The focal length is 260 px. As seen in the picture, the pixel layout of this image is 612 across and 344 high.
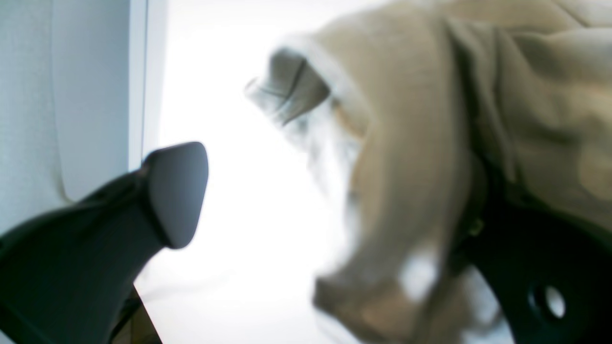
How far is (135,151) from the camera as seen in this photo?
1.590 feet

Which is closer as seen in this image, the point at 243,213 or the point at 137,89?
the point at 243,213

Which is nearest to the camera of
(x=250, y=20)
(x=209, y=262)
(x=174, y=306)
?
(x=250, y=20)

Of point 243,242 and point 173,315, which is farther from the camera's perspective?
point 173,315

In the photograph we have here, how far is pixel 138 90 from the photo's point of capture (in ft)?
1.41

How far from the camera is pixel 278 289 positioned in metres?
0.27

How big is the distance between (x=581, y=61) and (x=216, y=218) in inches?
13.38

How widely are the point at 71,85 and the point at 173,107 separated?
0.17 meters

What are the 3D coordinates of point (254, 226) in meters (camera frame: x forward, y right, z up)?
(0.276, -0.061, -0.055)

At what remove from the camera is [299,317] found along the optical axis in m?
0.25

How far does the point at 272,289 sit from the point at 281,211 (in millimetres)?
95

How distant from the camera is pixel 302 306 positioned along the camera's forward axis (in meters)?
0.24

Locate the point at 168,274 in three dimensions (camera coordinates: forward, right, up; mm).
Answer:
(511, -282, -196)

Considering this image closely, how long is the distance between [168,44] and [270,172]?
243mm

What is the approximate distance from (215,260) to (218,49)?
0.26m

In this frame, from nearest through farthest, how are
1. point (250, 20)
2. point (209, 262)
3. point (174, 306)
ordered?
point (250, 20), point (209, 262), point (174, 306)

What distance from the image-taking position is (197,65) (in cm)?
29.6

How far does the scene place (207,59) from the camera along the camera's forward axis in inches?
11.00

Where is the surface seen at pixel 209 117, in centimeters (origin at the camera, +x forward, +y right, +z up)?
(29.9, -11.7, 6.6)

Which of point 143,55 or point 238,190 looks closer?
point 238,190

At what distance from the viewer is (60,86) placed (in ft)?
1.24

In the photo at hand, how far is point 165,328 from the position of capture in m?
0.60

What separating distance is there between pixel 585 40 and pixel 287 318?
0.958 feet
